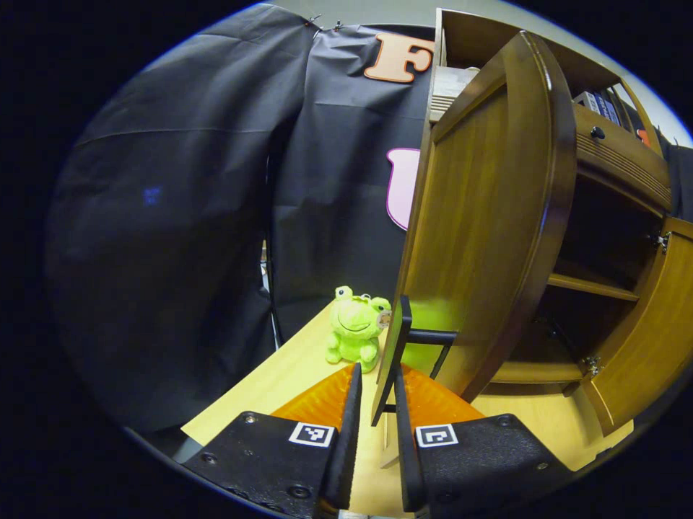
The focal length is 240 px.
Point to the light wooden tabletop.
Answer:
[267, 389]

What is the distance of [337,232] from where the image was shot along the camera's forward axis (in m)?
0.711

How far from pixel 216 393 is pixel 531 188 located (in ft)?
3.245

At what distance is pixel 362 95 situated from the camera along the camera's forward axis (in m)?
0.543

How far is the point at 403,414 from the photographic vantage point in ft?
0.252

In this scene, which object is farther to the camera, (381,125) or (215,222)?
(381,125)

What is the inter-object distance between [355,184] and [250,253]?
14.76 inches

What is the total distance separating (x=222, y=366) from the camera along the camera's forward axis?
2.116 feet

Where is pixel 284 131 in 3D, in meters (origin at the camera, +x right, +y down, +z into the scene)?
(-0.182, -0.392, 0.527)

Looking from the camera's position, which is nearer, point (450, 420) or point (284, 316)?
point (450, 420)

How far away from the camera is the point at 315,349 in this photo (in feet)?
1.947

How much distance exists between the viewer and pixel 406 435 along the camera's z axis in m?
0.060

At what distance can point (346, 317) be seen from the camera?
49.2cm

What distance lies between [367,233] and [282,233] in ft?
0.842

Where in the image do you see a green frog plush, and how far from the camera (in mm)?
[356, 326], 487 mm

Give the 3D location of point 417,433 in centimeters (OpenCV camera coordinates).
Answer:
(2.2, 7.1, 5.7)

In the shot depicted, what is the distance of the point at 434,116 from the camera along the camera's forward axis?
25.1 cm

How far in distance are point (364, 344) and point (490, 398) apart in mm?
370
